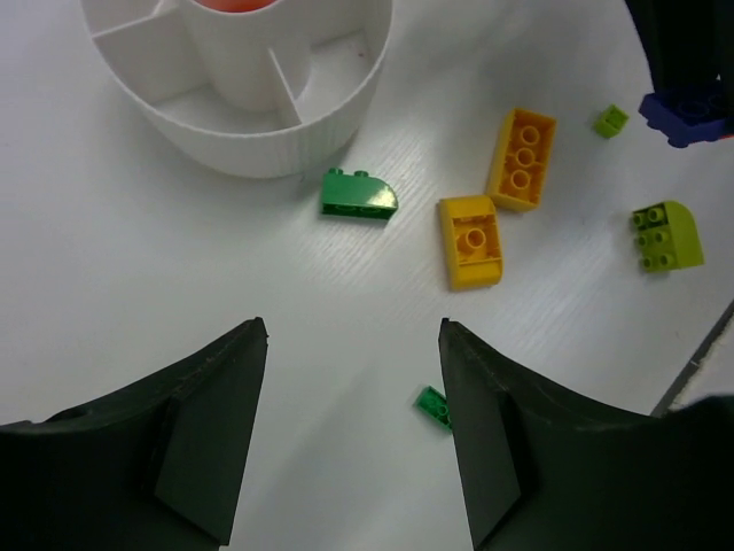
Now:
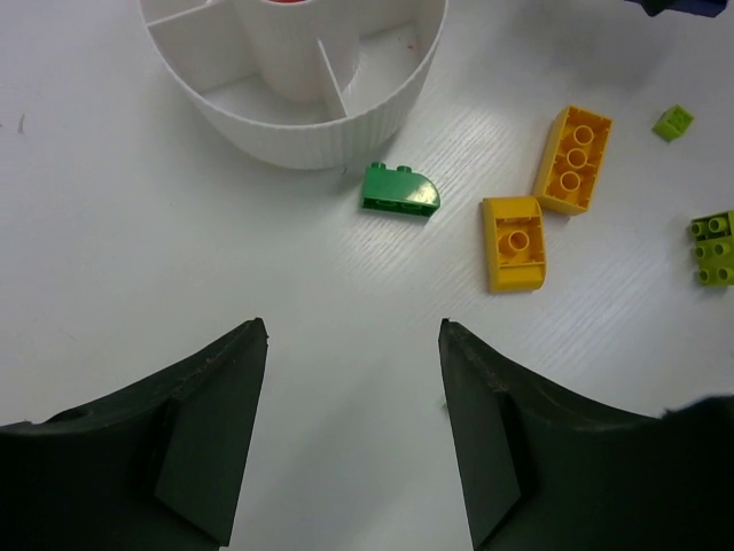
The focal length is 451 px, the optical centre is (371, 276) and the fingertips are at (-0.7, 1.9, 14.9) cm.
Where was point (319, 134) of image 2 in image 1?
[275, 142]
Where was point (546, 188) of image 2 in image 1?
[498, 187]
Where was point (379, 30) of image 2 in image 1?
[329, 39]
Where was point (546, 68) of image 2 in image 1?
[491, 73]
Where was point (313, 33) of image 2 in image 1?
[264, 43]
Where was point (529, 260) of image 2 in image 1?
[486, 257]
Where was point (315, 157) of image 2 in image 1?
[273, 165]
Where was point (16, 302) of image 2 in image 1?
out of view
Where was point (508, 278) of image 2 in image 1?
[468, 275]
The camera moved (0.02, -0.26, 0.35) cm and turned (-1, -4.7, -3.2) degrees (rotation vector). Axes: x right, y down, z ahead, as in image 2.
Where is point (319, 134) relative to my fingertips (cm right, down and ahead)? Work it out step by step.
Match in image 1: (275, 142)
Lens distortion: small
Without the rotation = (275, 142) rotated by (1, 4.7, 3.2) degrees = (320, 131)
Disparity in y = 131 - 134 = -3 px, too small to triangulate
Estimated depth ≈ 21.7 cm
Right of the camera = (x - centre x) × depth / focal length = (319 - 371) × 21.7 / 451 = -2.5 cm
Down from the camera = (y - centre y) × depth / focal length = (134 - 276) × 21.7 / 451 = -6.8 cm
Offset = (right, down, depth) - fingertips = (-2.5, -6.8, 21.7) - (-0.7, 1.9, 14.9) = (-1.8, -8.7, 6.8) cm
Between the fingers? no
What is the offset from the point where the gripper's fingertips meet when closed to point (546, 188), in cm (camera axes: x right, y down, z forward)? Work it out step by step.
Match in image 1: (498, 187)
Lens distortion: small
Without the rotation = (498, 187) rotated by (1, 4.7, 3.2) degrees = (545, 185)
Disparity in y = 185 - 188 = -3 px, too small to triangulate
Estimated depth ≈ 29.3 cm
Right of the camera = (x - centre x) × depth / focal length = (546 - 371) × 29.3 / 451 = 11.4 cm
Down from the camera = (y - centre y) × depth / focal length = (188 - 276) × 29.3 / 451 = -5.7 cm
Offset = (right, down, depth) - fingertips = (11.4, -5.7, 29.3) - (-0.7, 1.9, 14.9) = (12.1, -7.6, 14.4) cm
Between the fingers? no
